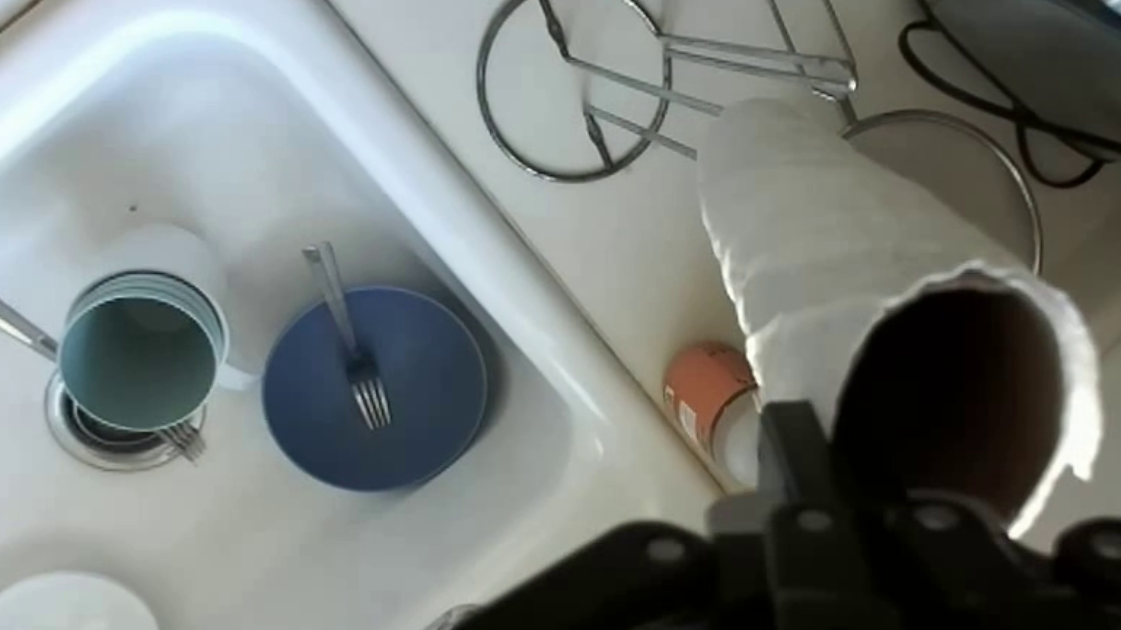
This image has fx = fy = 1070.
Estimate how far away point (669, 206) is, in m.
0.731
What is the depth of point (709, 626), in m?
0.121
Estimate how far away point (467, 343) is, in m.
0.837
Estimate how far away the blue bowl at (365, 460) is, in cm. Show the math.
True span ≈ 16.9 cm
Edges: (263, 388), (487, 388)
Span in the image = 487 - 263 = 224 px
Depth = focal length · true span / span in the image = 1070 · 16.9 / 224 = 80.7 cm
